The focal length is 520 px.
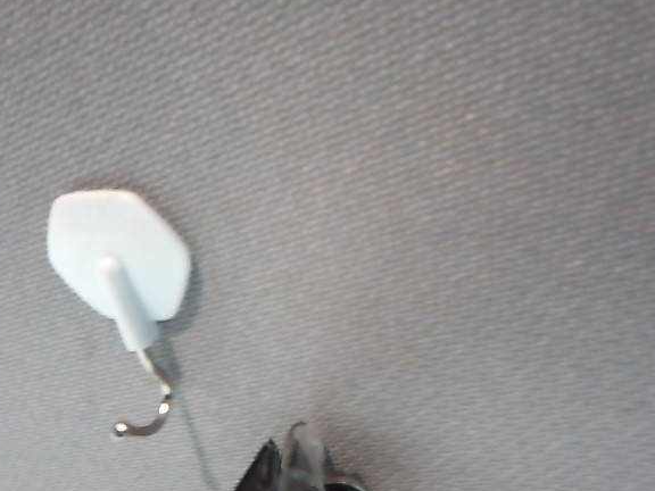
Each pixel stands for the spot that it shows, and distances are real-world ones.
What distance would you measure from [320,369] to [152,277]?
0.040m

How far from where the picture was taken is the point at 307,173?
0.291 feet

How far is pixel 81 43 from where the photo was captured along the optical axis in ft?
0.287

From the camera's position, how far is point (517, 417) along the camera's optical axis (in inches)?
4.07

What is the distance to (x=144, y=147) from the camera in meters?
0.094

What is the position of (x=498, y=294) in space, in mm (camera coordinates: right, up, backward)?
(30, -9, -91)

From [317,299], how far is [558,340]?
0.045 metres

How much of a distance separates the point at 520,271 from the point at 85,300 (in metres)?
0.089

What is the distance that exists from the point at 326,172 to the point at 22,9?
0.189 feet

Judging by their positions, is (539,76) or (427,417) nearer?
(539,76)

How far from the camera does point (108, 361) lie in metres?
0.126

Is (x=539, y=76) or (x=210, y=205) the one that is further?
(x=210, y=205)

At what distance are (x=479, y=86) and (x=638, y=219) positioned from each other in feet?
0.105

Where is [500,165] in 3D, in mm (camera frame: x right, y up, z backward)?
(27, 12, -80)

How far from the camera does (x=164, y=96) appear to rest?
0.290 ft

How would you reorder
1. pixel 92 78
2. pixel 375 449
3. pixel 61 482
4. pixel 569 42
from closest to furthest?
pixel 569 42 → pixel 92 78 → pixel 375 449 → pixel 61 482

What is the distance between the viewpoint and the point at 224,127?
3.49 inches

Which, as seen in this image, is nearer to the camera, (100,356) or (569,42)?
(569,42)

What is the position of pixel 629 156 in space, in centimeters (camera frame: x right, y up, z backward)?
(4.4, 1.3, -7.5)

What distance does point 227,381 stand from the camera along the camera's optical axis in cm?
11.9

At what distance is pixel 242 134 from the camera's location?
8.8 cm

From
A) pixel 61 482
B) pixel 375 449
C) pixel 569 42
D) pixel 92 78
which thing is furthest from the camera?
pixel 61 482
